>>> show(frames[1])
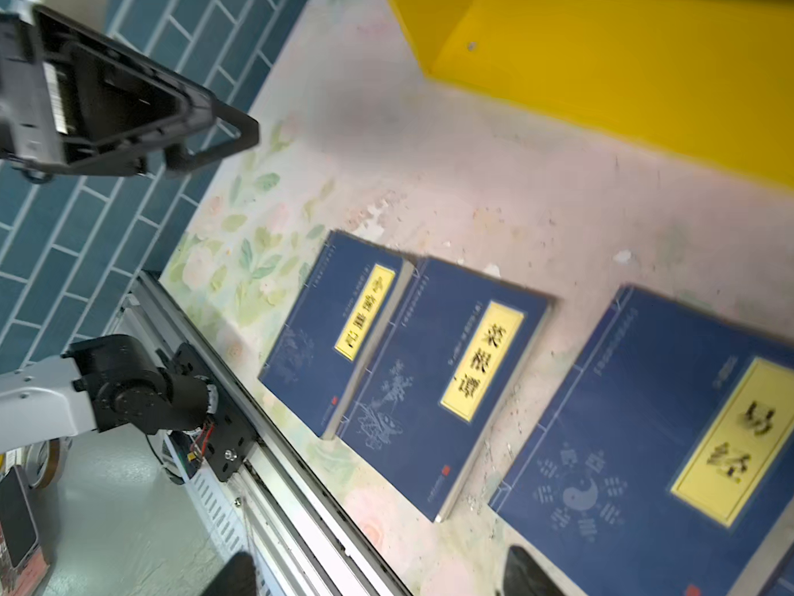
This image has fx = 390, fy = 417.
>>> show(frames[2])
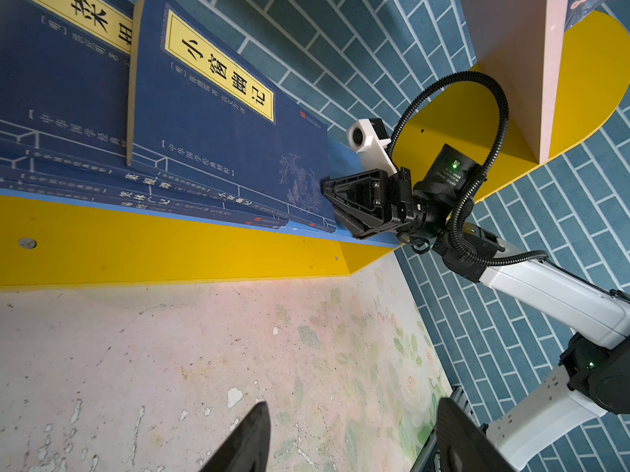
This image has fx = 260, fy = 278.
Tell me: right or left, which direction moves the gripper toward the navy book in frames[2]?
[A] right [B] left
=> B
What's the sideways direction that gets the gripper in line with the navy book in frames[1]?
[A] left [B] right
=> B
